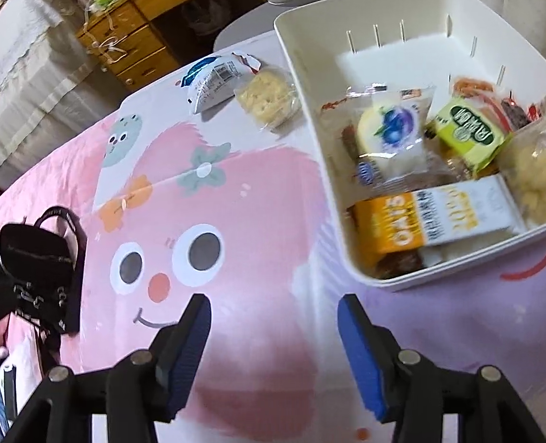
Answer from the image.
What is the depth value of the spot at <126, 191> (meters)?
0.389 meters
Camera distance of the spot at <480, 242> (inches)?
6.3 inches
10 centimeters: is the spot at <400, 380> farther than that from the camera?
no
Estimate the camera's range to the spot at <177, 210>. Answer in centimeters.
33.6 centimeters
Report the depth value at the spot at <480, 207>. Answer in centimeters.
16.3 centimeters
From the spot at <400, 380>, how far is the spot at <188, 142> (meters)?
0.373 meters
